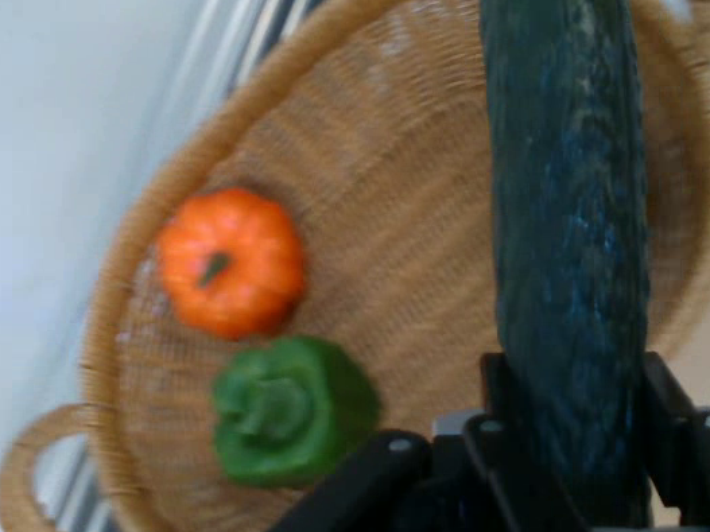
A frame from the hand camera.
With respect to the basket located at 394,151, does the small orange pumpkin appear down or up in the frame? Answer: down
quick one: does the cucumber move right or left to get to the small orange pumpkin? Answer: left
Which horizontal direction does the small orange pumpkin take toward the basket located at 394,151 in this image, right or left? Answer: right
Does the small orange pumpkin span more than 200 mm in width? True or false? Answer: false
